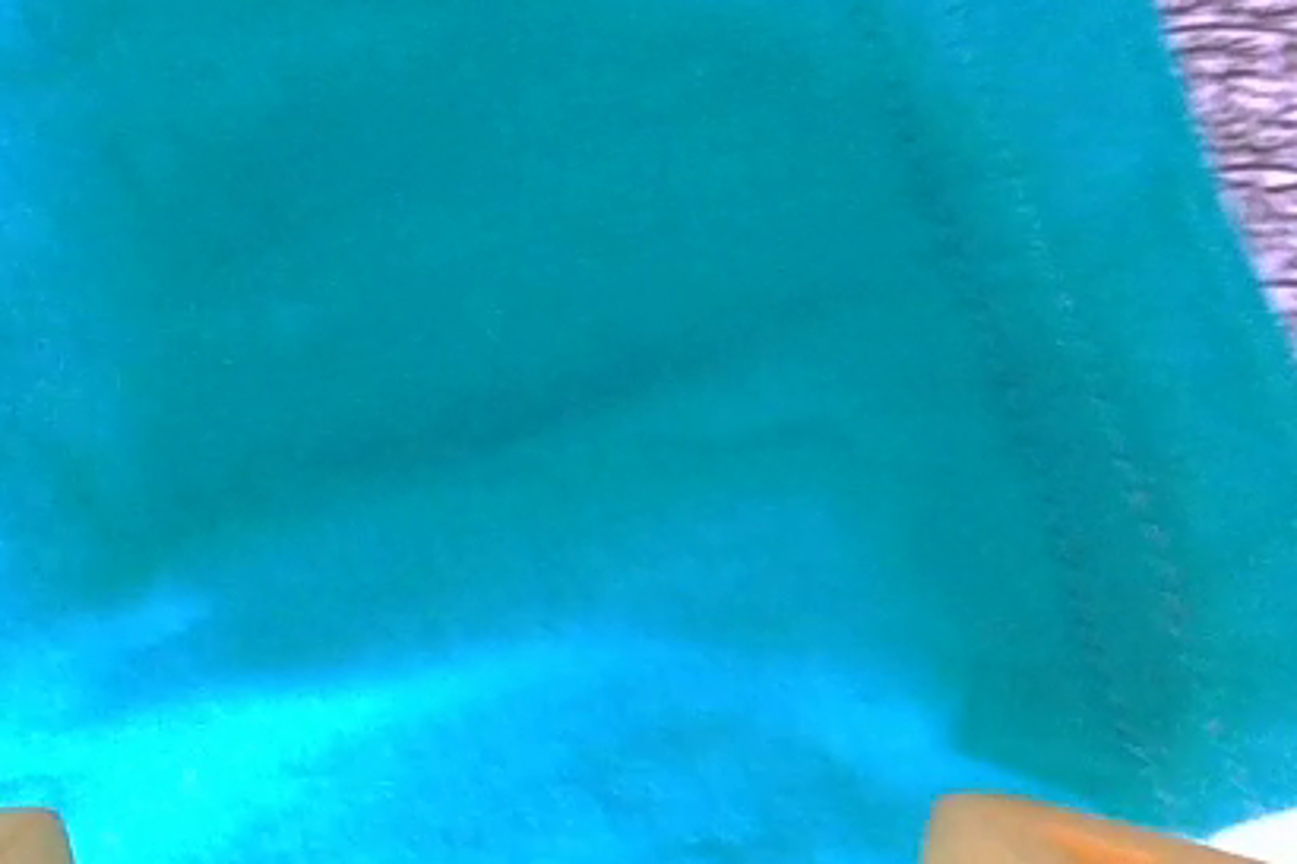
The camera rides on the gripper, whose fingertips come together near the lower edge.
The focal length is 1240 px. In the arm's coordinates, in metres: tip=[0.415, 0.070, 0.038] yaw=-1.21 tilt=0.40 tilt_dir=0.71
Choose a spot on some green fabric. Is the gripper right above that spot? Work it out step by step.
Green fabric: at (387, 270)
Where the gripper would land: (528, 761)
Offset right in the picture ≈ -0.012 m
Offset up in the picture ≈ 0.045 m
Picture right, in the arm's axes = (cos(yaw), sin(yaw)) = (cos(-1.21), sin(-1.21)) = (0.353, -0.936)
Picture up, in the arm's axes = (-sin(yaw), cos(yaw)) = (0.936, 0.353)
Move = offset right × picture right + offset up × picture up = -0.012 × (0.353, -0.936) + 0.045 × (0.936, 0.353) = (0.038, 0.027) m
Goal = tip + move = (0.415, 0.070) + (0.038, 0.027) = (0.453, 0.097) m
Distance to move = √(0.038² + 0.027²) = 0.047 m
Lined up (within 0.02 m)? 0.047 ≥ 0.02, so no
